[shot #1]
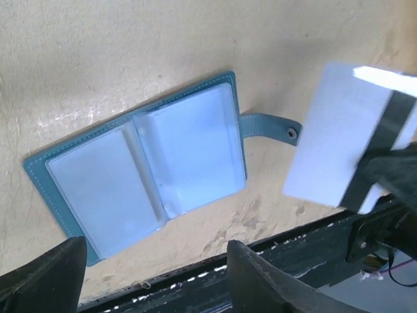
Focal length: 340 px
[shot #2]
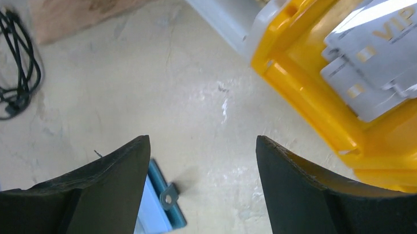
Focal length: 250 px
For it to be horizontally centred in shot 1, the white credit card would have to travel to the left.
